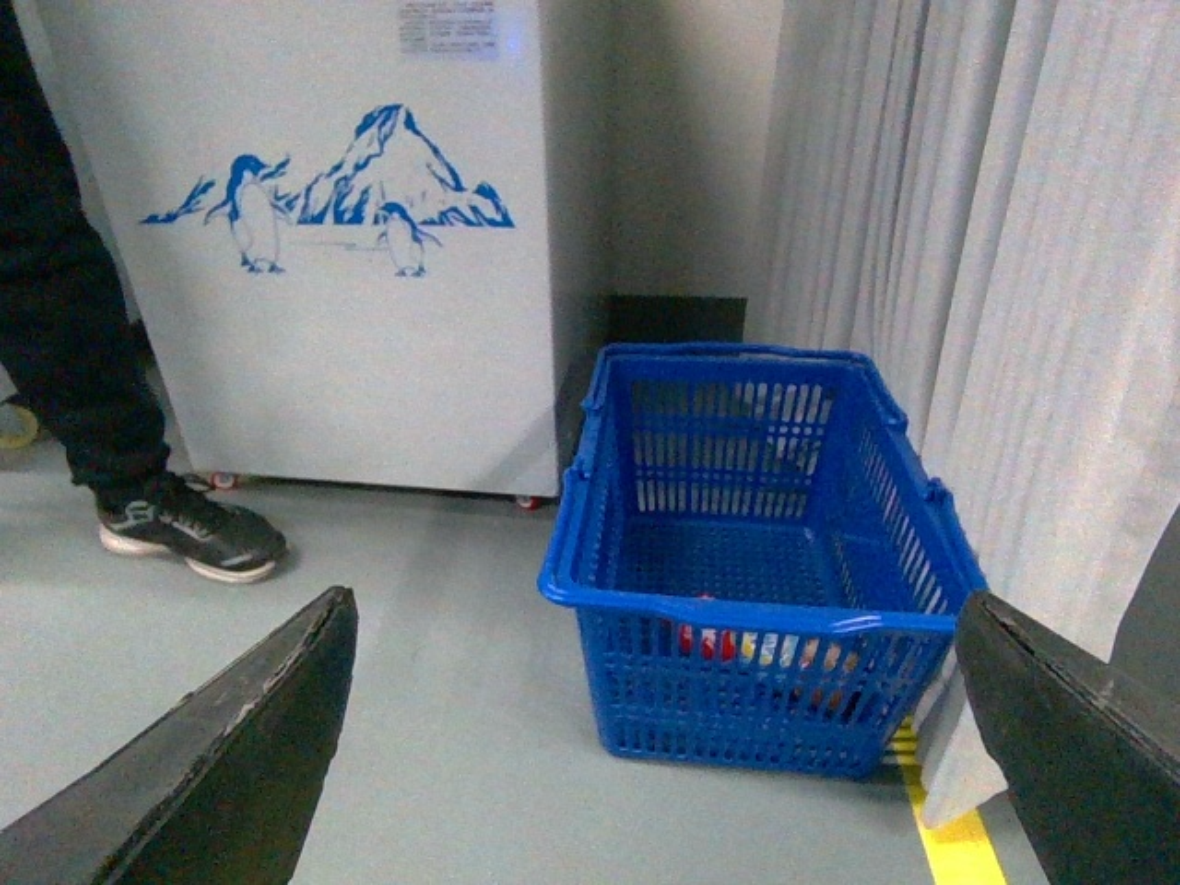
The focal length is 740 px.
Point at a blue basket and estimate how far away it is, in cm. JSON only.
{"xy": [756, 555], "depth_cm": 89.1}
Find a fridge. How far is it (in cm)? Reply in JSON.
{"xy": [334, 242], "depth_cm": 85.2}
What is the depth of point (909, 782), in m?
0.679
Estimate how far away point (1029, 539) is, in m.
0.505
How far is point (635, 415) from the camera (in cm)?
87.0
